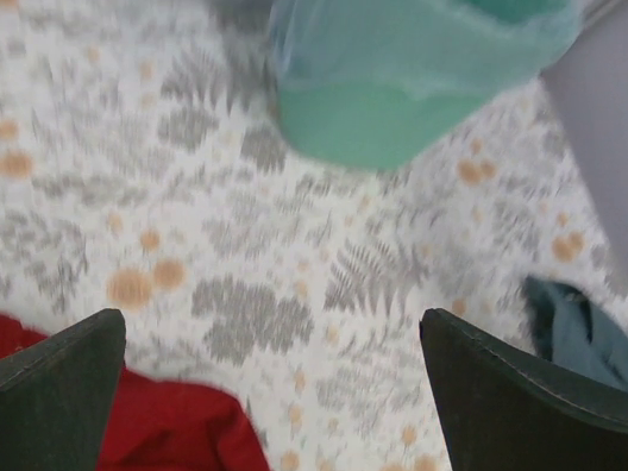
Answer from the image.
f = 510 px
how far away is pixel <171, 284> from the camera in this shot
(a) 48.8 cm
(b) 29.4 cm
=> a
How far away from the viewer does pixel <603, 25> sit?
(a) 88.5 cm
(b) 180.8 cm
(c) 43.3 cm
=> a
nearer the camera? pixel <214, 406> or pixel <393, 258>
(a) pixel <393, 258>
(b) pixel <214, 406>
=> b
